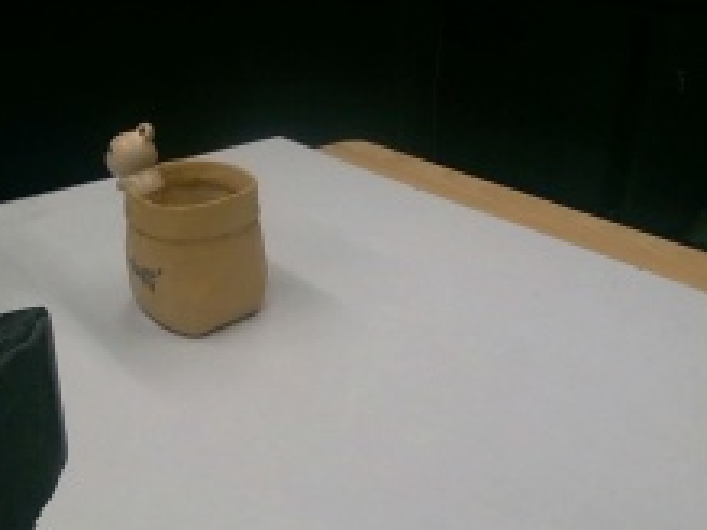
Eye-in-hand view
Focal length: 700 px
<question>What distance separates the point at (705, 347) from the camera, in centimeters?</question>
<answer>37.8 centimeters.</answer>
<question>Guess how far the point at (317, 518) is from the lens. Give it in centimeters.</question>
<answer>26.8 centimeters.</answer>
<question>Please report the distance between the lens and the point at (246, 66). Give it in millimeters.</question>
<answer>985 millimeters.</answer>
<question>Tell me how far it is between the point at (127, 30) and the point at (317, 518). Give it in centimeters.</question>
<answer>72.7 centimeters.</answer>
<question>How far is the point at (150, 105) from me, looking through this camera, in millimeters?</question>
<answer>876 millimeters.</answer>
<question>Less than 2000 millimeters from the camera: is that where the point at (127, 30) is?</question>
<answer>Yes.</answer>
